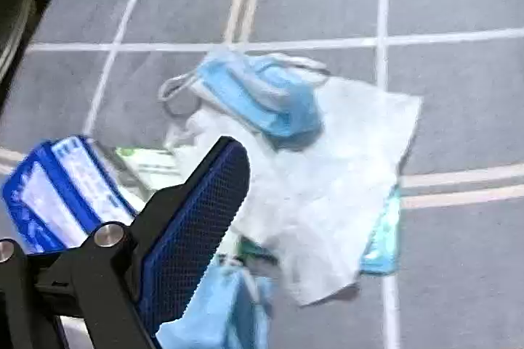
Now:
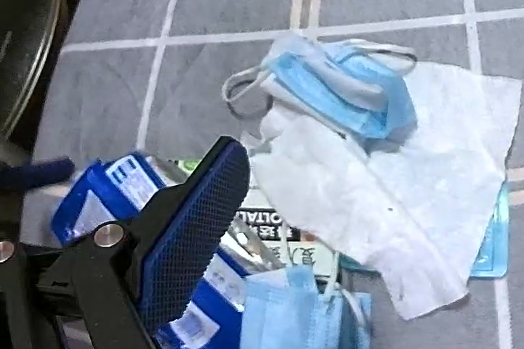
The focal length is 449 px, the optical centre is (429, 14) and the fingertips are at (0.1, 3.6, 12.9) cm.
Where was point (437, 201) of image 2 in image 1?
[332, 197]
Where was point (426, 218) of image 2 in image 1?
[321, 211]
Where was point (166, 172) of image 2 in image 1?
[105, 155]
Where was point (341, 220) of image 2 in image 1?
[244, 205]
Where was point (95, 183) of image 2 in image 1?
[42, 157]
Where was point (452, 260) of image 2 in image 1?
[341, 252]
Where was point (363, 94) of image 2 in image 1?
[271, 96]
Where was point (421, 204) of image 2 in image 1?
[316, 198]
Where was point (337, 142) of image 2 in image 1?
[249, 138]
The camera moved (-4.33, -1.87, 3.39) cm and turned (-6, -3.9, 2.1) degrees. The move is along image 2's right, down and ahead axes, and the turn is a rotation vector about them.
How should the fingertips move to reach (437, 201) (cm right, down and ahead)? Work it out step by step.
Same point in image 1: (332, 197)
Lens distortion: too large to triangulate
Depth ≈ 24.6 cm
Right of the camera ≈ 0.5 cm
Down from the camera ≈ 10.9 cm
Offset = (right, down, depth) - fingertips = (0.5, 10.9, 24.6) - (0.1, 3.6, 12.9) = (0.4, 7.3, 11.7) cm
If I closed now, would that point be between the fingertips? no
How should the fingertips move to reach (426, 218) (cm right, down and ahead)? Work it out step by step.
Same point in image 1: (321, 211)
Lens distortion: too large to triangulate
Depth ≈ 24.0 cm
Right of the camera ≈ -0.2 cm
Down from the camera ≈ 11.8 cm
Offset = (right, down, depth) - fingertips = (-0.2, 11.8, 24.0) - (0.1, 3.6, 12.9) = (-0.3, 8.2, 11.1) cm
If I closed now, would that point be between the fingertips? no
